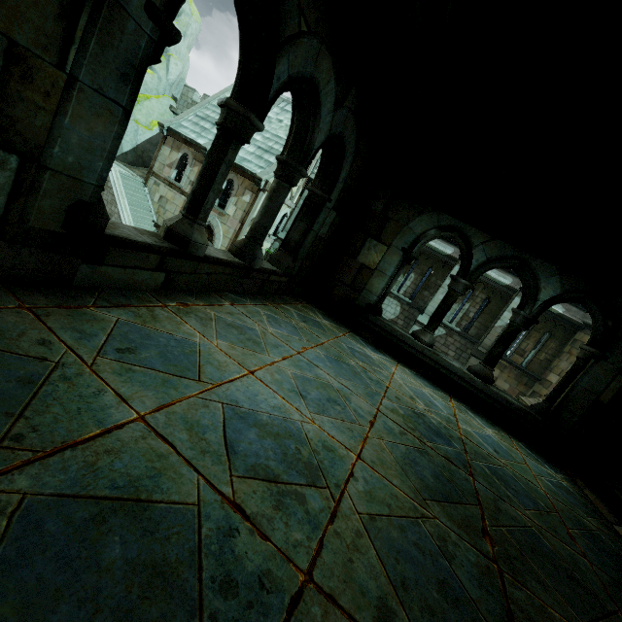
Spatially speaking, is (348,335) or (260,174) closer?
(348,335)

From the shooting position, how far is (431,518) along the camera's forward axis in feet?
5.61

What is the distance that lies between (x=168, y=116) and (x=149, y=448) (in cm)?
3144

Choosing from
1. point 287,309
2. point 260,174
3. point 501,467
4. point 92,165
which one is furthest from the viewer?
point 260,174

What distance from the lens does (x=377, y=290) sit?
5.06 m

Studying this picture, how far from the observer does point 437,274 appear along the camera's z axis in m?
19.3

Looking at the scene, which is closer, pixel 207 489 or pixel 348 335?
pixel 207 489

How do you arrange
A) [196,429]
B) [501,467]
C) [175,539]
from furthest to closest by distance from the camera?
[501,467]
[196,429]
[175,539]

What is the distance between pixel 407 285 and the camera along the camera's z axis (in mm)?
19953

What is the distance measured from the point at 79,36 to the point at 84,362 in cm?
143

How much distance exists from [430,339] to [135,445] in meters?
4.46

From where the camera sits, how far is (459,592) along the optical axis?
1342 mm

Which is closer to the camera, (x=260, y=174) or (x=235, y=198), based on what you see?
(x=260, y=174)

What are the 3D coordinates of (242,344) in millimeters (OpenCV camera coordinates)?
(-541, 265, 2455)

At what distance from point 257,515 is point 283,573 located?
8.1 inches

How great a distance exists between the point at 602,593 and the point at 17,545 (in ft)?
9.88

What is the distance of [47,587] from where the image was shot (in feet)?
2.36

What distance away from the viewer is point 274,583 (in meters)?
0.98

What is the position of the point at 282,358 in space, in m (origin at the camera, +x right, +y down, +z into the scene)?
(-0.24, 0.40, 2.62)

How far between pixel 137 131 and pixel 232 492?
29.0m

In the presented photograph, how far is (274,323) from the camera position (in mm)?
3365

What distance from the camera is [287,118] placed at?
67.7 feet

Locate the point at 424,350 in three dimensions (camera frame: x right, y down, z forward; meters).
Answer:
(1.74, 0.60, 4.77)
